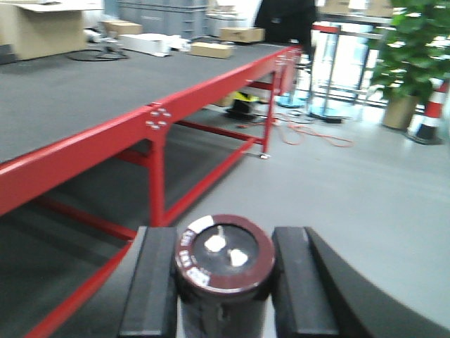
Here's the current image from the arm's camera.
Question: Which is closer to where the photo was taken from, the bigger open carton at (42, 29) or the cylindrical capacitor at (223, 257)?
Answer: The cylindrical capacitor, it seems.

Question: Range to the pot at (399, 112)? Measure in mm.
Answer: 2967 millimetres from the camera.

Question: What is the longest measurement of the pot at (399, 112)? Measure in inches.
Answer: around 11.5 inches

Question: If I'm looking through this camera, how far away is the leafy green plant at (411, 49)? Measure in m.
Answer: About 2.752 metres.

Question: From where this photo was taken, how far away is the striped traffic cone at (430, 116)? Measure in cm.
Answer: I'd say 276.0 centimetres.

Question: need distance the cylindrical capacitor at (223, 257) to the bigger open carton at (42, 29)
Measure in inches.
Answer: Estimated: 77.7 inches.

